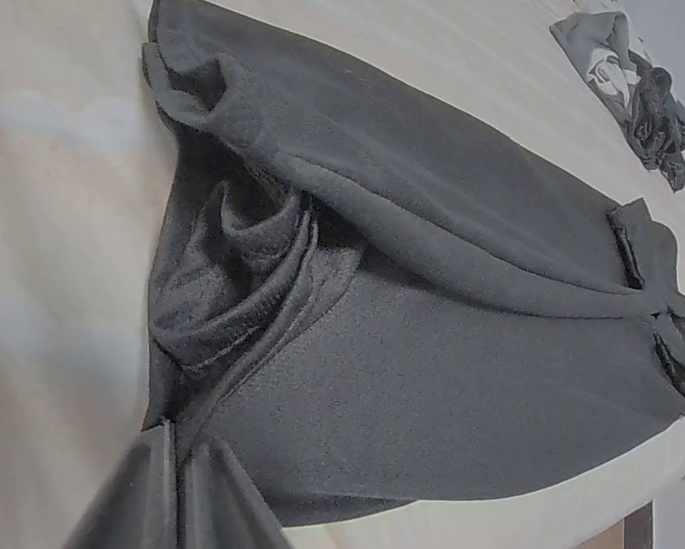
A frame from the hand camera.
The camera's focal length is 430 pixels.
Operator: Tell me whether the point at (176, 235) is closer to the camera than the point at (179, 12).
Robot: yes
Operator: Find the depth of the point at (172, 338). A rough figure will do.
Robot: roughly 101 mm
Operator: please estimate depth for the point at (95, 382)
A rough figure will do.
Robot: roughly 89 mm
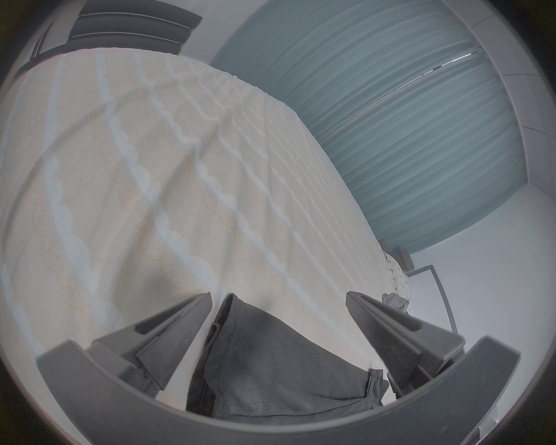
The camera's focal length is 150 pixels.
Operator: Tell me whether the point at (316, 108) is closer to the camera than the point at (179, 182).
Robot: no
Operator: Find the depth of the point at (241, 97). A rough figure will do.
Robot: roughly 348 mm
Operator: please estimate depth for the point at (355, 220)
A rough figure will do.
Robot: roughly 737 mm
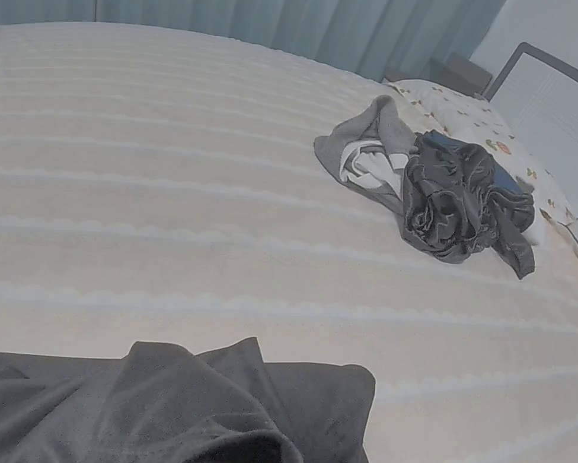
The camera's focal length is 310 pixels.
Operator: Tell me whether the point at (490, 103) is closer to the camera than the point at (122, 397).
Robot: no
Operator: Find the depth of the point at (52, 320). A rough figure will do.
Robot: roughly 182 mm
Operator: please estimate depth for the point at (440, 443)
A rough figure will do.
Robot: roughly 201 mm
